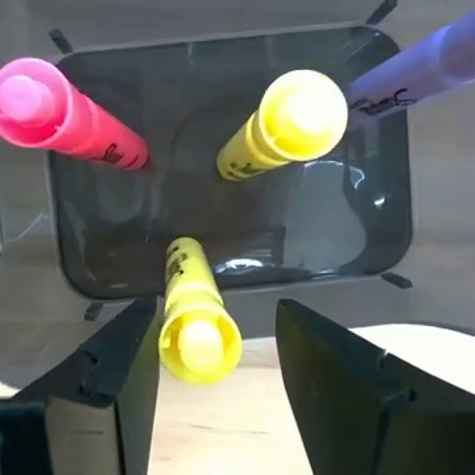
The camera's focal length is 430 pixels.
<question>If you scanned the image starting at its left edge, which would you reach last, the pink marker @ x=44, y=116 or the yellow marker @ x=293, y=131?</question>
<answer>The yellow marker.</answer>
<question>With x counting up from the image's left edge, would assigning the pink marker @ x=44, y=116's x to the yellow marker @ x=293, y=131 by mistake give an x that is too small or too large?</question>
<answer>Too small.</answer>
